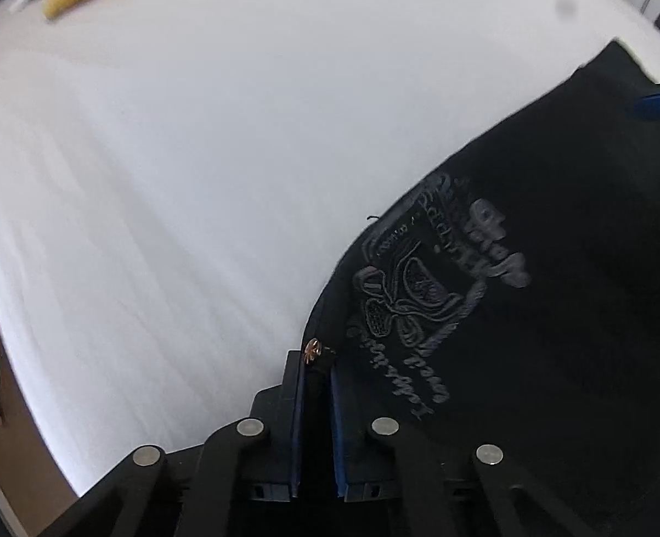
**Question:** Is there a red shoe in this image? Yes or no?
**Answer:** no

